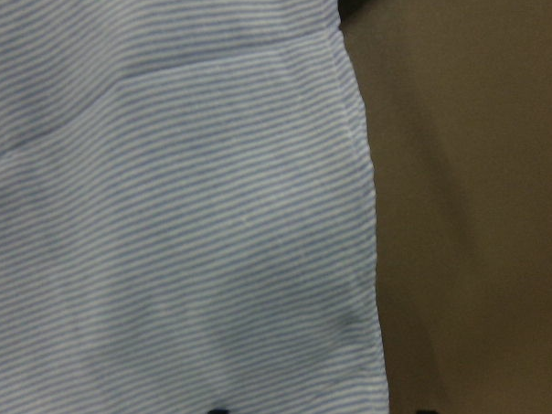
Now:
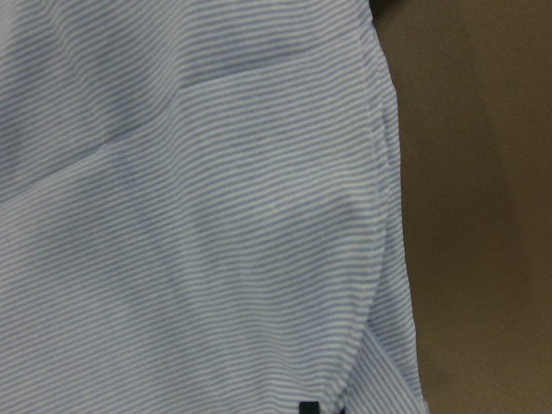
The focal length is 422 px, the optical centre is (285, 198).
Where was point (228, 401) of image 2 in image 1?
out of view
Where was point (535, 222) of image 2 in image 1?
[529, 257]
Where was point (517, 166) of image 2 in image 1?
[507, 193]
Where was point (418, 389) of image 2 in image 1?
out of view
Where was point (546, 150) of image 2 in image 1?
[539, 174]
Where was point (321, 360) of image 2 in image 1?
out of view
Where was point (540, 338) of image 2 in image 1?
[541, 396]
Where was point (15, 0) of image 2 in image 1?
out of view
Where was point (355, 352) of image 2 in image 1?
out of view
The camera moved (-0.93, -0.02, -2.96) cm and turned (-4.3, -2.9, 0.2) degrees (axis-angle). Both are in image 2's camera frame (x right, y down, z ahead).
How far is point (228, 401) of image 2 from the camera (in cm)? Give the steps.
In image 1: out of view, so can't triangulate
Estimated depth ~ 20.2 cm
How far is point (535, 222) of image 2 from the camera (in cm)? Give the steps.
In image 1: (529, 257)
Lens distortion: small
With the camera's turn undone = (529, 257) rotated by (4.3, 2.9, -0.2) degrees = (557, 225)
Disparity in x = 557 - 535 = 22 px
Pixels from centre = 557 - 285 = 272 px
Depth = (focal length * move right - pixels from centre * move ahead) / disparity = (422 * (-0.93) - 272 * (-2.96)) / 22 = (-392.46 - (-805.12)) / 22 = 412.66 / 22 = 18.8 cm
